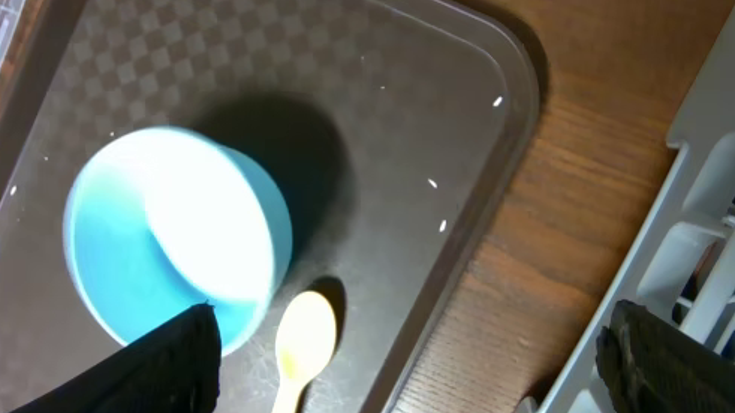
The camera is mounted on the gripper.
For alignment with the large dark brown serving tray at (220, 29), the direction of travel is left.
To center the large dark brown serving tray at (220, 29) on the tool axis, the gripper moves 4 in left and 1 in up.
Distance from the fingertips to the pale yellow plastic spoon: 8 in.
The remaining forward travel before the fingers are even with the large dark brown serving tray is 9 in.
